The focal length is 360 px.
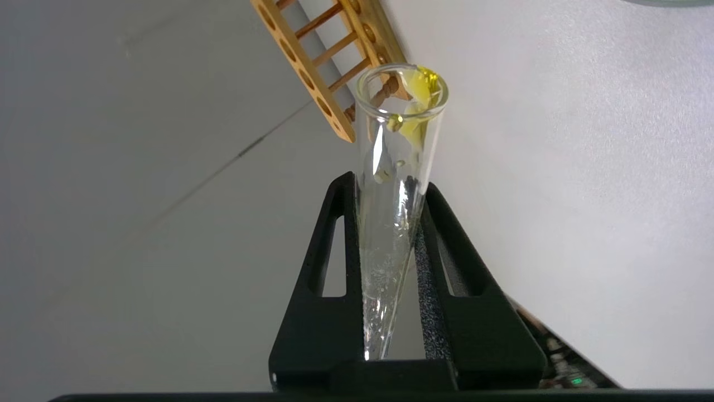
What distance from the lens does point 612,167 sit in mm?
210

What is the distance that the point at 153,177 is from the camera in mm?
502

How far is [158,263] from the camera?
1.817ft

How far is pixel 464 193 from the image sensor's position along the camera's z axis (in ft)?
1.464

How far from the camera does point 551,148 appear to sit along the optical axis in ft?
0.807

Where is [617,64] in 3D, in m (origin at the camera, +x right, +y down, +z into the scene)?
(0.123, -0.062, 0.165)

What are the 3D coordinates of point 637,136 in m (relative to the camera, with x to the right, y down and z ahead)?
(0.145, -0.032, 0.182)

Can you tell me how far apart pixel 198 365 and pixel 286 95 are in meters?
0.508

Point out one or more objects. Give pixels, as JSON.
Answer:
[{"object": "tilted yellow-stained tube", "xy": [397, 168]}]

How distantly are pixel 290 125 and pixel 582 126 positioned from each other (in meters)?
0.420

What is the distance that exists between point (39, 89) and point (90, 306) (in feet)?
1.042

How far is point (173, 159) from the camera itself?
0.504 meters

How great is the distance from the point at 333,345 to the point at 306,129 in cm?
51.7

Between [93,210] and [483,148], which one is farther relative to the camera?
[93,210]

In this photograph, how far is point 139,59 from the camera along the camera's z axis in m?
0.439

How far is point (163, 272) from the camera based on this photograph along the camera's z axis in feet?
1.845

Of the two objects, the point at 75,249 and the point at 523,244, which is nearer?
the point at 523,244

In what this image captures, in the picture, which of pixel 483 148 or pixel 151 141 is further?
pixel 151 141
